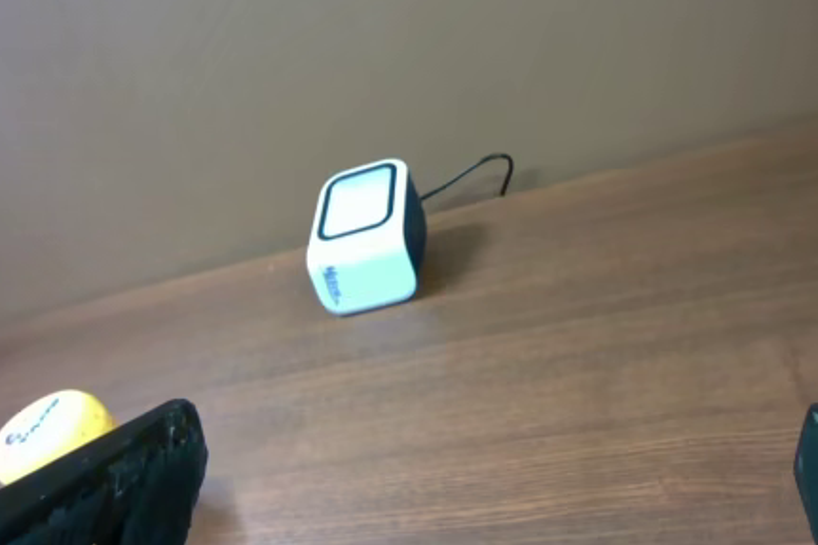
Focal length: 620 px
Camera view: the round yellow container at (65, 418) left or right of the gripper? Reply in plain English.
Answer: Going by the photo, left.
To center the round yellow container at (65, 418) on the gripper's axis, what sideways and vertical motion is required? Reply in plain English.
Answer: Move 24cm to the left and 18cm down.
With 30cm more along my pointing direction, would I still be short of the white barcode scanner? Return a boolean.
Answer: True
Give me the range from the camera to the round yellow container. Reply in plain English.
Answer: Somewhere near 34cm.
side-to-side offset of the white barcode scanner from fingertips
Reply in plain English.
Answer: Close to 11cm to the left.
